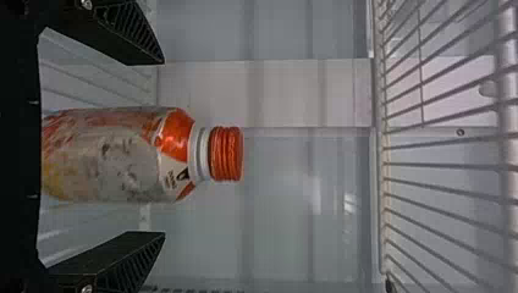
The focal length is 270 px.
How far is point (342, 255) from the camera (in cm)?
31.3
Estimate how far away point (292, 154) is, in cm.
32.4
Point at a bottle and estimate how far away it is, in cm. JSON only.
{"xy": [133, 155], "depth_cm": 15.3}
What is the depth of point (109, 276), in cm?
11.4
